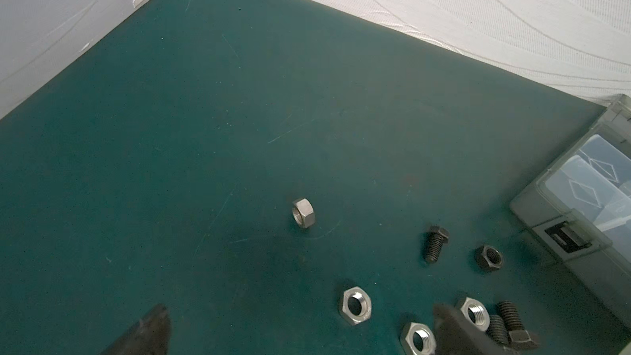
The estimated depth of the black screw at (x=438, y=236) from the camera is 25.6 cm.
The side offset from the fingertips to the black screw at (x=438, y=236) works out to 13.4 cm to the right.
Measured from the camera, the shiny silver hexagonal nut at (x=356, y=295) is 21.9 cm away.
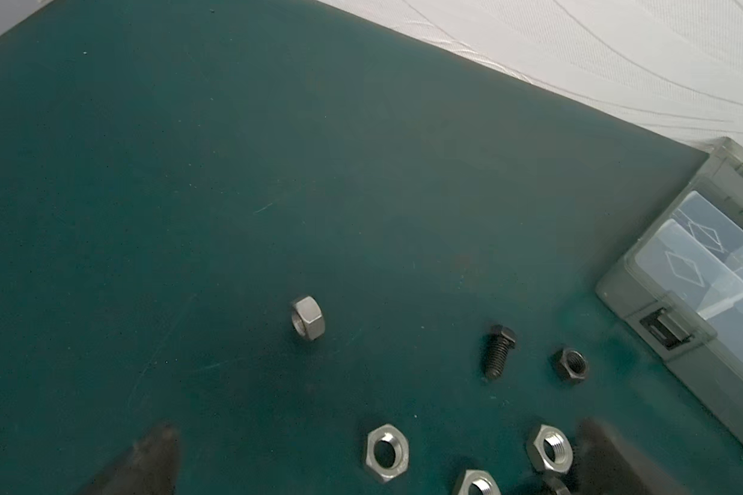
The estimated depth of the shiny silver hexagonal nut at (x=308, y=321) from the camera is 23.9 cm.
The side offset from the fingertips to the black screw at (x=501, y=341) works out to 8.6 cm to the right.
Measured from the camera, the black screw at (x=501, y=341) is 27.4 cm away.
